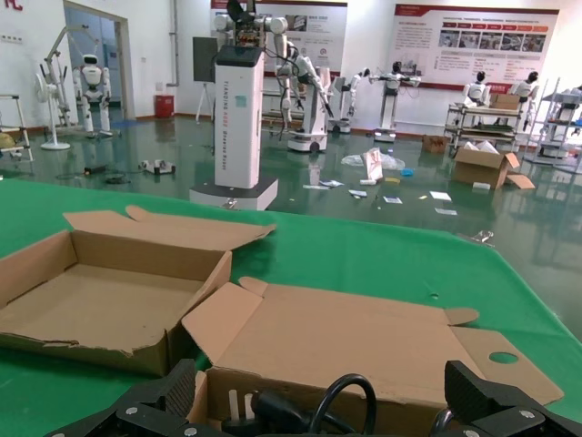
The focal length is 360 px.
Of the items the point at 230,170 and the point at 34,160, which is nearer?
the point at 230,170

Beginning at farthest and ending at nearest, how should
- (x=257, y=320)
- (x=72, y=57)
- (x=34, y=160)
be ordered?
(x=72, y=57) → (x=34, y=160) → (x=257, y=320)

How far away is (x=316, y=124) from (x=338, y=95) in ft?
5.22

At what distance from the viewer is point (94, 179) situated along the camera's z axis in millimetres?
3588

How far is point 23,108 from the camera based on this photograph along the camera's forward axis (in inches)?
185.12

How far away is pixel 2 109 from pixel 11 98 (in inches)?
9.20

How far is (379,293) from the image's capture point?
0.52 metres

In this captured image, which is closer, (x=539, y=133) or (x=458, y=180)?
(x=458, y=180)

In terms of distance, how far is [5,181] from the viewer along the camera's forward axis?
0.86 m

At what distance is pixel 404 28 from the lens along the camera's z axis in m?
6.09

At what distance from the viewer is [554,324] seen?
470mm

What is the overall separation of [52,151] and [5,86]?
960 millimetres

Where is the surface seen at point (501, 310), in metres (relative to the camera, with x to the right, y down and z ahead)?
(0.291, 0.126, 0.493)

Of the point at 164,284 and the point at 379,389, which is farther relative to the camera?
the point at 164,284

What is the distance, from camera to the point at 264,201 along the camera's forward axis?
2663 millimetres

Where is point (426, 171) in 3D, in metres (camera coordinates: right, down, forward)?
(1.808, -0.667, 4.832)

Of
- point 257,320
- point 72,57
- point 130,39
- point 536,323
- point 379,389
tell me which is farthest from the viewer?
point 130,39

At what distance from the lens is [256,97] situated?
8.071 ft

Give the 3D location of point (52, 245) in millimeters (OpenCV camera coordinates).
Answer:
(-332, 34, 486)

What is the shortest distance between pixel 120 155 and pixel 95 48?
2.20 meters

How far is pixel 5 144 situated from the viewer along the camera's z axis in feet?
12.62

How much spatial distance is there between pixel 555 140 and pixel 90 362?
22.657 ft

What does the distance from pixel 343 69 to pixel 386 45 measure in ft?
2.70
